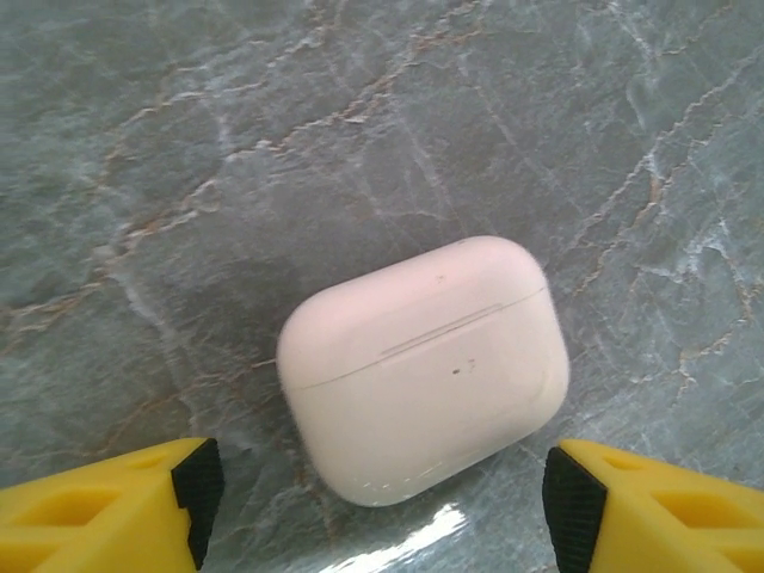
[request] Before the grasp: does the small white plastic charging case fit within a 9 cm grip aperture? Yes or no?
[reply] yes
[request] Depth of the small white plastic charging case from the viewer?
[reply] roughly 8.7 cm
